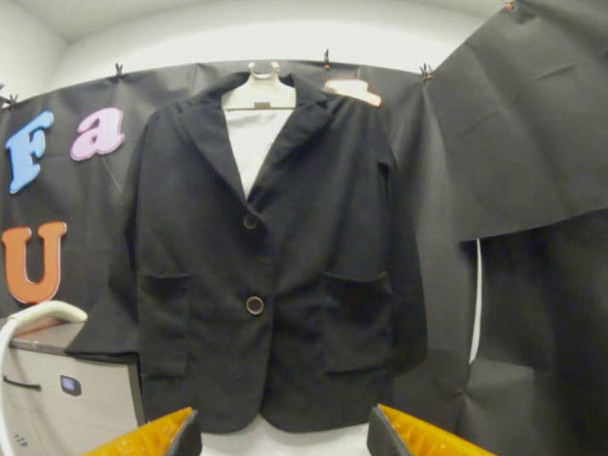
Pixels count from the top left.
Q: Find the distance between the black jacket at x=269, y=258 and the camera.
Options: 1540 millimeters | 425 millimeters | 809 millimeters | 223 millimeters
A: 425 millimeters
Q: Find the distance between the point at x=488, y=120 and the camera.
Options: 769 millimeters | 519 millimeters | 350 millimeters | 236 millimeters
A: 769 millimeters
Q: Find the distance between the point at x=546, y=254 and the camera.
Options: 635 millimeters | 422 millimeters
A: 635 millimeters
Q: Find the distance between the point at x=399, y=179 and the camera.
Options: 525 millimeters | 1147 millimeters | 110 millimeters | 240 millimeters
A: 525 millimeters
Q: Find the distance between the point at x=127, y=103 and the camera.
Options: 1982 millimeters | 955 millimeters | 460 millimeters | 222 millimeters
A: 955 millimeters
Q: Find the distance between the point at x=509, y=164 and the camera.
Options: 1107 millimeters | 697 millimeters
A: 697 millimeters
